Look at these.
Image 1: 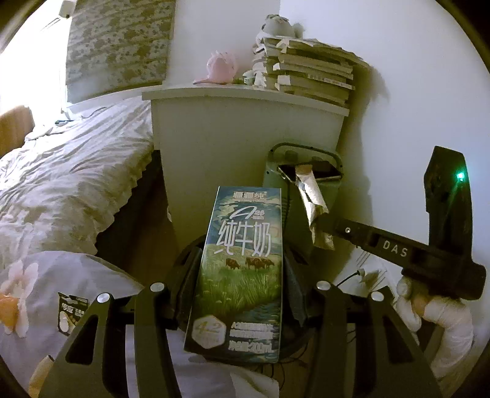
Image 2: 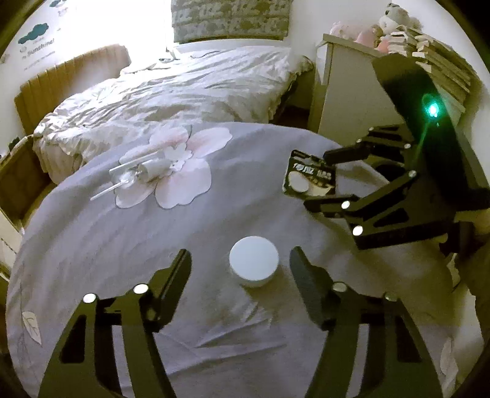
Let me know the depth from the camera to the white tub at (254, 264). ~12.5 centimeters
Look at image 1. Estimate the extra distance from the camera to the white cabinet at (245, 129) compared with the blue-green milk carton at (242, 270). ~39.5 centimeters
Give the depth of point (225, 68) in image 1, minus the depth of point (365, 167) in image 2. 38.2 centimeters
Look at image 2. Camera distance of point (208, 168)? ~20.3 centimeters
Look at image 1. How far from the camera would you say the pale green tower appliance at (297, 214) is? ~46.7 centimeters
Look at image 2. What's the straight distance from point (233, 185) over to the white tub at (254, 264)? ~8.9 centimeters
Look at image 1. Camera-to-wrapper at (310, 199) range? ~20.0 centimeters
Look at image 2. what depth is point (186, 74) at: ~119.3 centimeters
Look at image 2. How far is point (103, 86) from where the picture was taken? ~128.2 centimeters
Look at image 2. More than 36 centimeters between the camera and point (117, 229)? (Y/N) N
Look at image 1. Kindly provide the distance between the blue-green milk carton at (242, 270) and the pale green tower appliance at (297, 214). ~39.5 centimeters
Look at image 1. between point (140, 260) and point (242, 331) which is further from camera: Point (140, 260)
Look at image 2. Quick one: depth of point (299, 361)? ~9.0 centimeters
